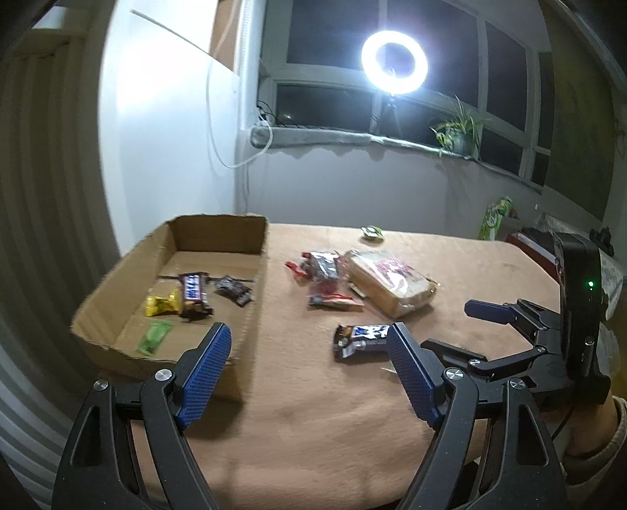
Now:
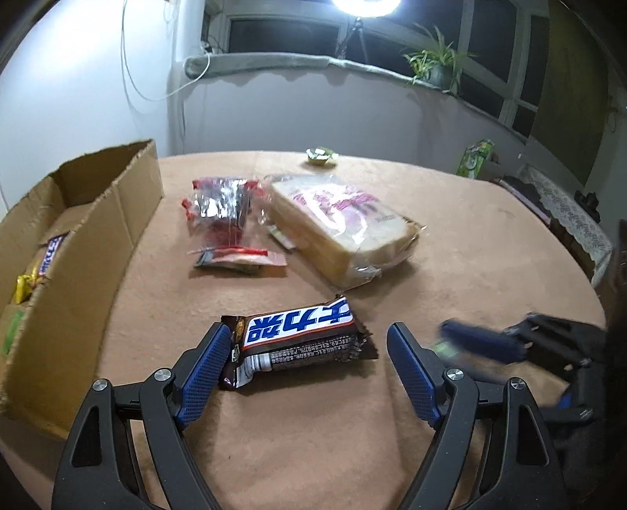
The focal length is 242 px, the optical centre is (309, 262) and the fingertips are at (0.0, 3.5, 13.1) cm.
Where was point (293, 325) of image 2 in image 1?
[376, 331]
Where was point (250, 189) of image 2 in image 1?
[339, 260]
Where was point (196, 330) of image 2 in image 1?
[319, 336]
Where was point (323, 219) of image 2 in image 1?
[384, 280]
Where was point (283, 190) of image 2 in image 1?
[358, 262]
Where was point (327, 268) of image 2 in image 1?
[386, 307]
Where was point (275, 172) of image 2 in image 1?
[345, 245]
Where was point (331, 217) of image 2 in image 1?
[388, 279]
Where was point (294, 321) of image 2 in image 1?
[376, 329]
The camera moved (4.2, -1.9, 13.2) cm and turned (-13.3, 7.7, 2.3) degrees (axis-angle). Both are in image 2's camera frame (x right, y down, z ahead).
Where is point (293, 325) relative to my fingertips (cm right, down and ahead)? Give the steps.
Same point in image 1: (376, 331)
Lens distortion: too large to triangulate
Estimated depth ≈ 11.1 cm
Right of the camera = (x - centre x) * depth / focal length = (293 - 309) * 11.1 / 242 = -0.7 cm
Down from the camera = (y - centre y) * depth / focal length = (325 - 262) * 11.1 / 242 = 2.9 cm
Offset = (right, down, depth) - fingertips = (-0.7, 2.9, 11.1) - (0.0, 3.5, 13.1) = (-0.7, -0.6, -2.0) cm
Between the fingers? yes
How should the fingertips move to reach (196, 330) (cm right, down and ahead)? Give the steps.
Same point in image 1: (319, 336)
Lens distortion: too large to triangulate
Estimated depth ≈ 12.2 cm
Right of the camera ≈ -6.4 cm
Down from the camera ≈ 3.9 cm
Offset = (right, down, depth) - fingertips = (-6.4, 3.9, 12.2) - (0.0, 3.5, 13.1) = (-6.4, 0.4, -0.9) cm
Between the fingers? no
